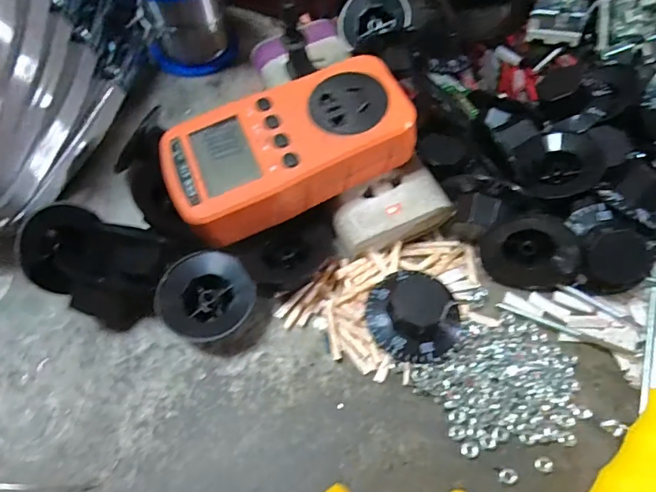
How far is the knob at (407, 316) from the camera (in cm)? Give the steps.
Opposite edges: (364, 316), (460, 316)
Real size: about 4.8 cm
Apparent size = 460 - 364 = 96 px
Focal length: about 470 px
Depth = focal length * real size / apparent size = 470 * 4.8 / 96 = 23.5 cm
